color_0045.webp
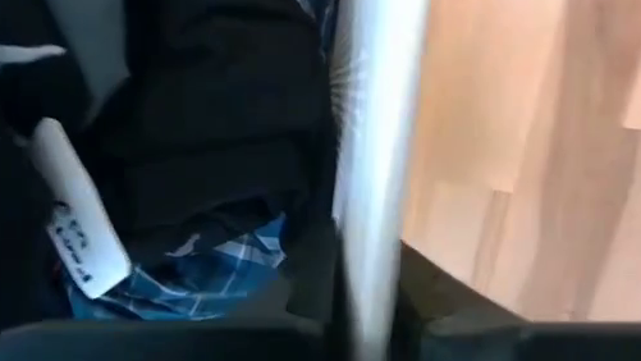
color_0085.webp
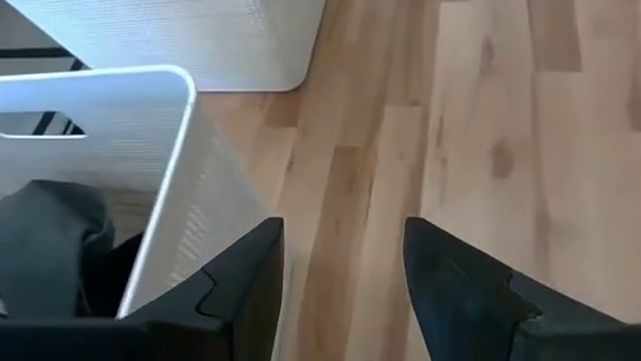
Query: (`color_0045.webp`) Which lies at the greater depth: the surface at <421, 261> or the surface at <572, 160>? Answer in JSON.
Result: {"answer": "surface at <572, 160>"}
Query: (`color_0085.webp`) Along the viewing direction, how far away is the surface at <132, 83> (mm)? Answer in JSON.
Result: {"answer_mm": 204}
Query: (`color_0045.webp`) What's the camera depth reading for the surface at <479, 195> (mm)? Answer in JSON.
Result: {"answer_mm": 260}
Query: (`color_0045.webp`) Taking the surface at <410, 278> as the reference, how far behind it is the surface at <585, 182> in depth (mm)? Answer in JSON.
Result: {"answer_mm": 172}
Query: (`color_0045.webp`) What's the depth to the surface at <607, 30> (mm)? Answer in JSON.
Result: {"answer_mm": 225}
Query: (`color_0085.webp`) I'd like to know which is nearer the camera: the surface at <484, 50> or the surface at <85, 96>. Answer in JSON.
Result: {"answer": "surface at <85, 96>"}
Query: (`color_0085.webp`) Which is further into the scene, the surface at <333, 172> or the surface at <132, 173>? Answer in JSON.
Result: {"answer": "surface at <333, 172>"}
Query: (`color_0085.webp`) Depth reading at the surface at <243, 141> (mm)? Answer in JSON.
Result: {"answer_mm": 443}
